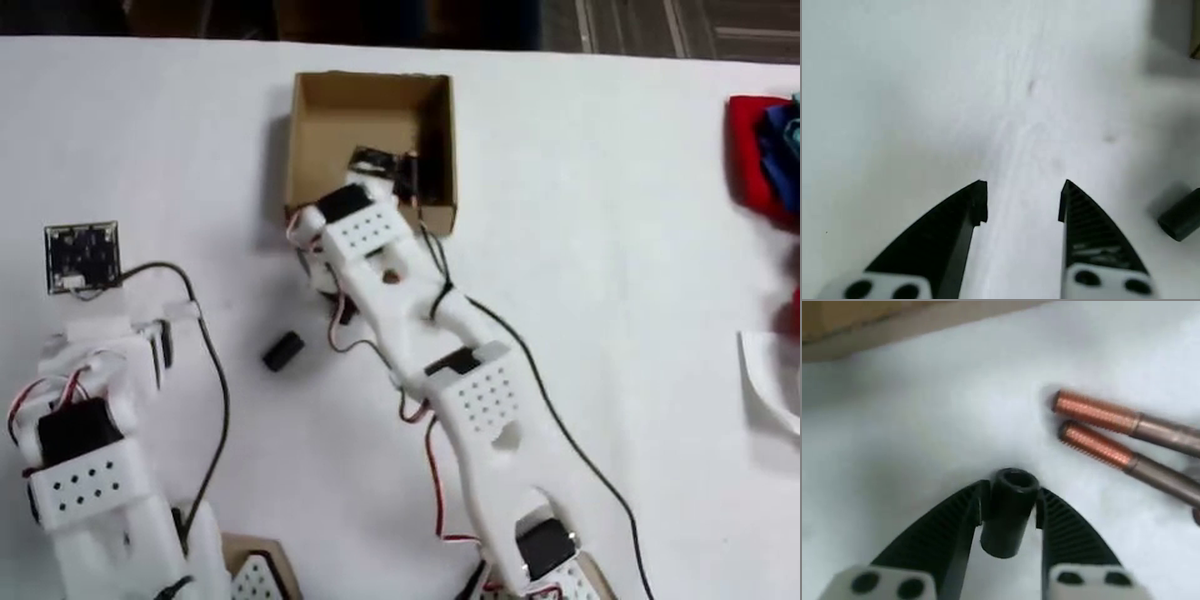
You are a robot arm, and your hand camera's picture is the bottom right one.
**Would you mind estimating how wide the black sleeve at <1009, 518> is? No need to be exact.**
about 2 cm

